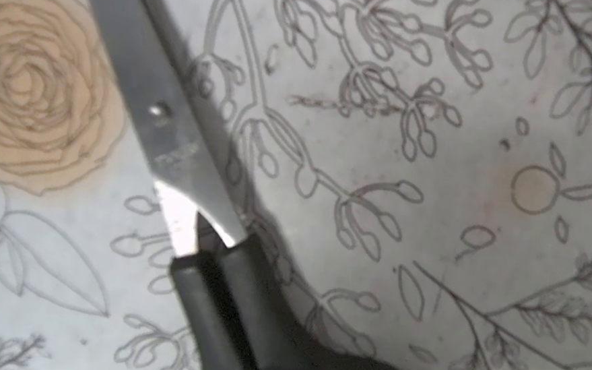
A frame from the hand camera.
Point <82, 300> sits 11 centimetres from the camera.
The real-world distance between point <468, 174> and point <82, 300> is approximately 8 centimetres.
Comparing point <174, 315> and point <468, 174>, the smaller distance from the camera belongs to point <468, 174>.
The camera sees point <233, 151> at a depth of 9 centimetres.
Point <213, 18> and point <551, 46> are 6 centimetres apart.
From the viewpoint of this photo, point <213, 18> is 8 centimetres away.
